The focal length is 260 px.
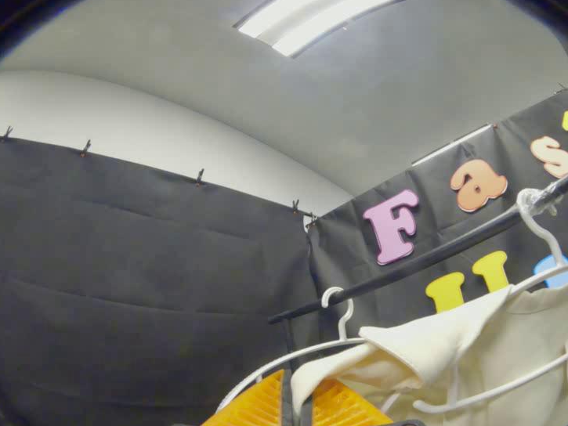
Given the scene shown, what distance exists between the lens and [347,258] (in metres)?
1.158

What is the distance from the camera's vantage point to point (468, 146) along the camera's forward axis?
2.877 feet

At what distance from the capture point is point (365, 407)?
0.071m

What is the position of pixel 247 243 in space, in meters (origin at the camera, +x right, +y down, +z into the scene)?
(-0.165, 0.154, 1.123)

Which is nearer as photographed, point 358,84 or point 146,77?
point 146,77

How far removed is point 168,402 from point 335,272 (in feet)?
3.168

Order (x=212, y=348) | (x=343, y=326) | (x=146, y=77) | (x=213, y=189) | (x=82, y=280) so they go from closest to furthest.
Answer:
1. (x=343, y=326)
2. (x=82, y=280)
3. (x=212, y=348)
4. (x=213, y=189)
5. (x=146, y=77)

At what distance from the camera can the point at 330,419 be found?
2.74 inches

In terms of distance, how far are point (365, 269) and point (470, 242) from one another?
34.72 inches

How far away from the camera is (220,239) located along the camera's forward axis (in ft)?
3.420

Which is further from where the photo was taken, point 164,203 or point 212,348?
point 164,203

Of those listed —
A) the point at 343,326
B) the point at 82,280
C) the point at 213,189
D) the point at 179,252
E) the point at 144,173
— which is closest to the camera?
the point at 343,326

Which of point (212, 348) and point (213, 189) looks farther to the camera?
point (213, 189)

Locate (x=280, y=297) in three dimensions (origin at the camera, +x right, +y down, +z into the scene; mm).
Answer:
(-15, 408, 1013)

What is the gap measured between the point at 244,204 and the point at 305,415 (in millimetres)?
1246

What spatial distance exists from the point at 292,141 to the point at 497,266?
2.300 m

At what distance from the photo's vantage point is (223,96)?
2004 millimetres

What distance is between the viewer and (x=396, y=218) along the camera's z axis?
3.459ft

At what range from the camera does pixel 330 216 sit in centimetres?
140.0

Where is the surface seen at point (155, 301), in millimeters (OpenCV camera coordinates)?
(-419, 311, 680)

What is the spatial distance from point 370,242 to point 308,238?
0.421 meters

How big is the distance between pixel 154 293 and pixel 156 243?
0.707 feet

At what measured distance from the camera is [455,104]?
1.949m
